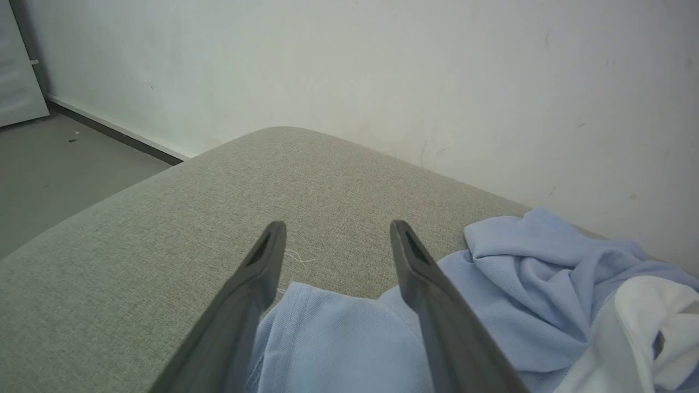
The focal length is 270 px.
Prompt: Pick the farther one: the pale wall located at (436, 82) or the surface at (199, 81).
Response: The surface at (199, 81)

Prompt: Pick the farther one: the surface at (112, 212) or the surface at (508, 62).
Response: The surface at (508, 62)

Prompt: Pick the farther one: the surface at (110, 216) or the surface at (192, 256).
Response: The surface at (110, 216)

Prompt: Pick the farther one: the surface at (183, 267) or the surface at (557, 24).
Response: The surface at (557, 24)

